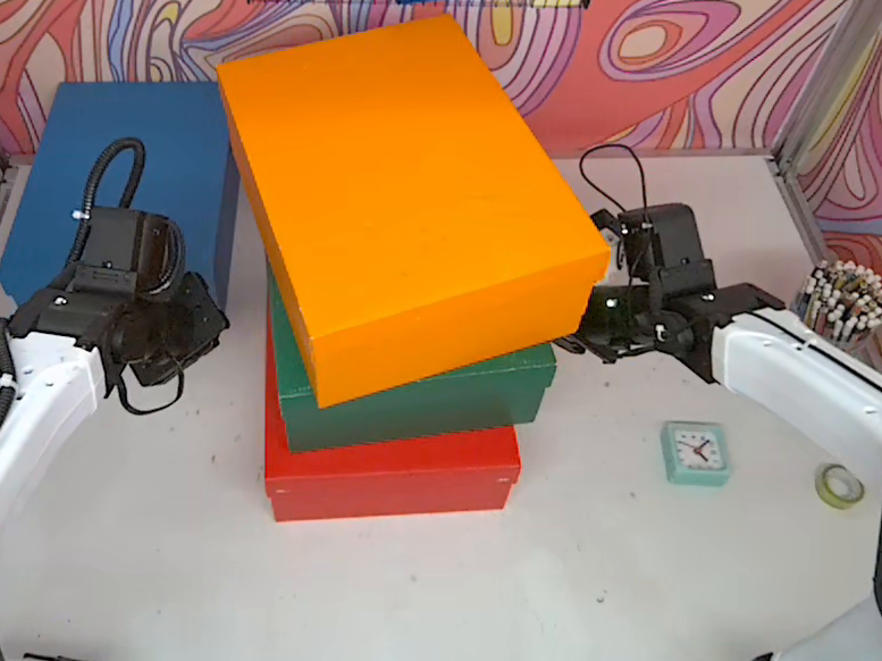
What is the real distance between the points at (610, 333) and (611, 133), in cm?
55.3
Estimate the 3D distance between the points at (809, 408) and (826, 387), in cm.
1.9
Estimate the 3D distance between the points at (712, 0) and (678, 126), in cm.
23.3
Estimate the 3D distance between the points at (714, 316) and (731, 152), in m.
0.721
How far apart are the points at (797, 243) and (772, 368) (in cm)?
64.3
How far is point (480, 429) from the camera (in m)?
0.815
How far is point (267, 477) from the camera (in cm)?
80.0
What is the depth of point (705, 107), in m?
1.221
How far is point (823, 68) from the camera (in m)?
1.151
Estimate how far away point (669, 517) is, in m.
0.915
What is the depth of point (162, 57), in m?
1.139
